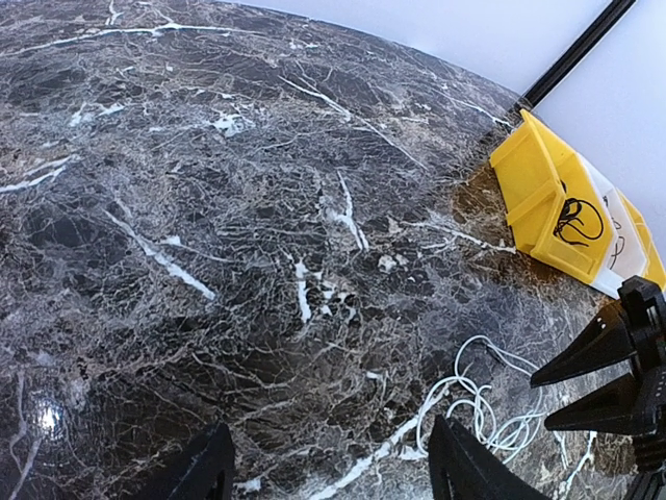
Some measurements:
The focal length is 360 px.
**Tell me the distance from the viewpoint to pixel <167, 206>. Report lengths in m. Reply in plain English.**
Pixel <167, 206> sits 0.202 m from the camera.

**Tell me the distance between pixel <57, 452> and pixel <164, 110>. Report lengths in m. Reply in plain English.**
The distance separating pixel <57, 452> and pixel <164, 110> is roughly 0.234 m.

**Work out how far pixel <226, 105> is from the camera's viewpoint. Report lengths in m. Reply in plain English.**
The distance from the camera to pixel <226, 105> is 0.265 m.

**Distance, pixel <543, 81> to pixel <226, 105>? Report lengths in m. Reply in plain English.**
A straight line from pixel <543, 81> to pixel <226, 105> would be 0.793 m long.

